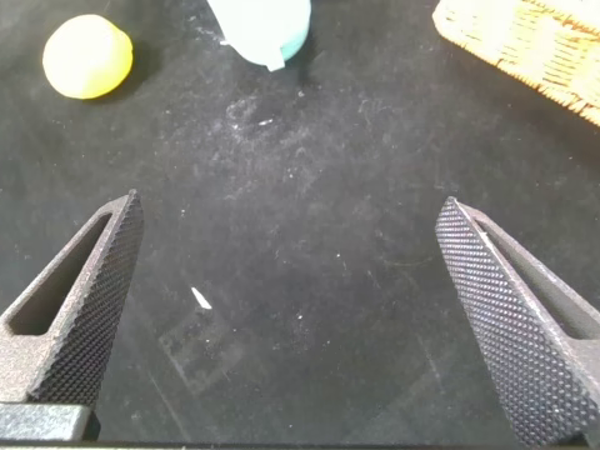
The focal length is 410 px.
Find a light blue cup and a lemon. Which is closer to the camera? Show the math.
Light blue cup: pixel (264, 24), depth ≈ 31.0 cm
Lemon: pixel (89, 48), depth ≈ 35.9 cm
Depths: 31.0 < 35.9
Closer to the camera: light blue cup
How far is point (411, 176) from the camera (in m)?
0.283
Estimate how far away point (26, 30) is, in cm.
46.4
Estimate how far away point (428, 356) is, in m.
0.244
